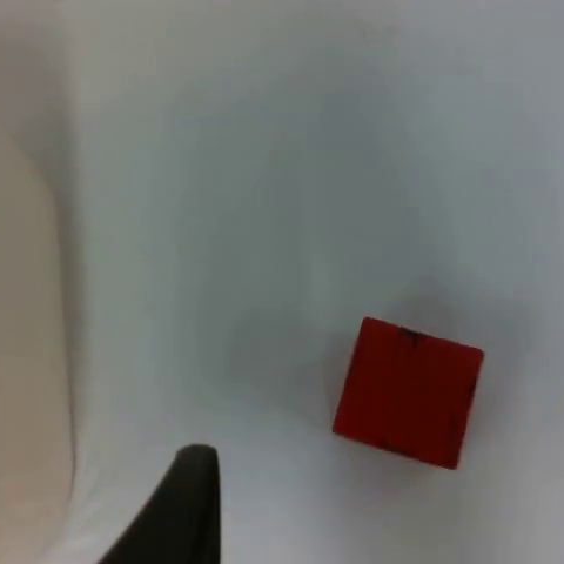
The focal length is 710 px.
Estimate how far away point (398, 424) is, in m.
0.279
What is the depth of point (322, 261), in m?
0.349
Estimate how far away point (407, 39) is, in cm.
37.1
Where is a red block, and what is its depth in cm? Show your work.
Location: (409, 394)
Opposite edges: (347, 375), (469, 410)
Size in the image = sqrt((469 - 347)^2 + (410 - 375)^2) = 127 px
True size: about 4.8 cm
Depth = focal length * true size / size in the image = 710 * 4.8 / 127 = 26.8 cm
